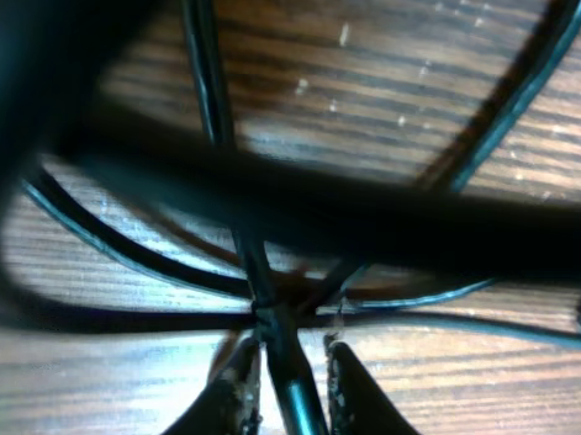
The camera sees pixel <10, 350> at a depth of 11 cm.
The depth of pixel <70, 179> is 8 cm.
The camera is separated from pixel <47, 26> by 6 cm.
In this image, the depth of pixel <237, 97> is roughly 7 cm.
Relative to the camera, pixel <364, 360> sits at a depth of 13 cm.
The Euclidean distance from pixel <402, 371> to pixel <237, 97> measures 11 cm.
